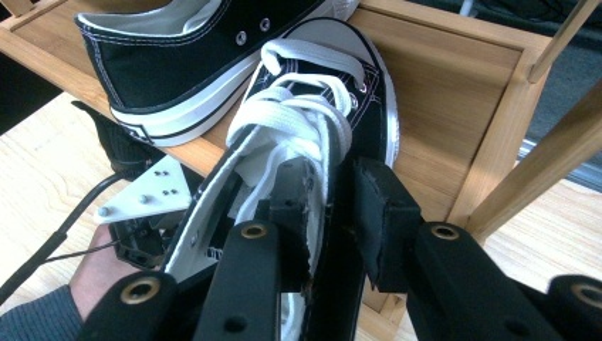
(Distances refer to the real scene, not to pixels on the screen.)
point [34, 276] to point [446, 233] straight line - 0.469 m.
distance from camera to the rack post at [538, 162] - 0.099 m.
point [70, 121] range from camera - 0.501 m.
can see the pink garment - No.
